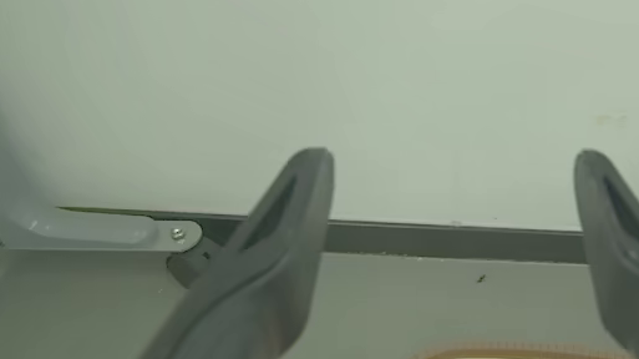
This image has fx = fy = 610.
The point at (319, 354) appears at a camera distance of 66 cm.
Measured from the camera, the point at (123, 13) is 62 cm away.
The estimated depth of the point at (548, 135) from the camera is 61 cm.
